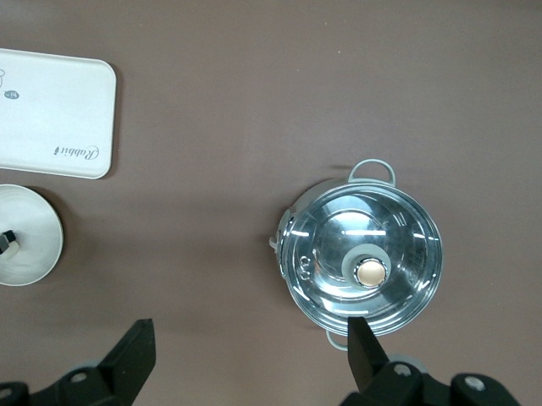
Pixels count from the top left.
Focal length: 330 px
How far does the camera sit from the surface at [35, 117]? 61.7 centimetres
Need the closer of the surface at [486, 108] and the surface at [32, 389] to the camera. the surface at [486, 108]
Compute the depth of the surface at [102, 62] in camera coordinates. 59.8 centimetres
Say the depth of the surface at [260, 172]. 61.7 centimetres
